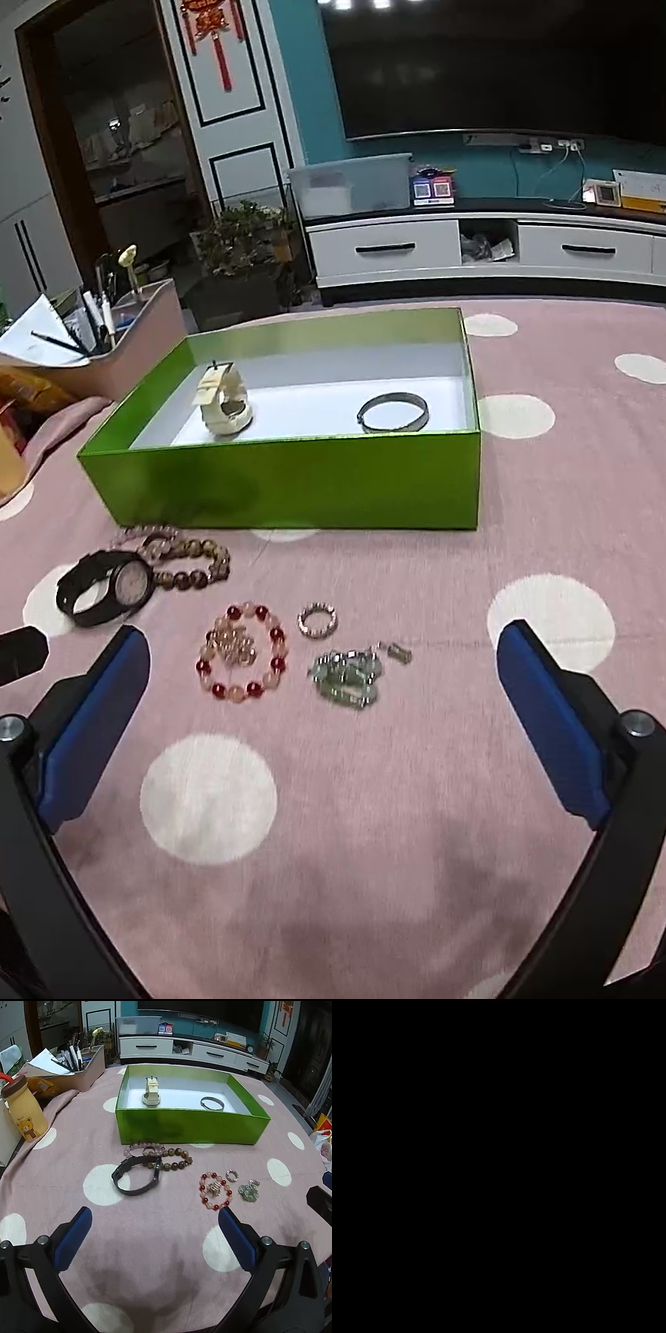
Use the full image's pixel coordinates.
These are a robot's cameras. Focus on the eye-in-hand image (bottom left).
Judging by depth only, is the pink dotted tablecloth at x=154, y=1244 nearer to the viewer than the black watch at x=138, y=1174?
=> yes
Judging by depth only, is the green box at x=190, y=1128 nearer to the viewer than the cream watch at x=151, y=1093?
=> yes
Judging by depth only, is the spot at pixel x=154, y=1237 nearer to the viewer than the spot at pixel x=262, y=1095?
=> yes
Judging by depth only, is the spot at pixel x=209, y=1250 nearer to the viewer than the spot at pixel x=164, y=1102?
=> yes
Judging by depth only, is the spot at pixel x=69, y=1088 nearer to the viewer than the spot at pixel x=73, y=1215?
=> no
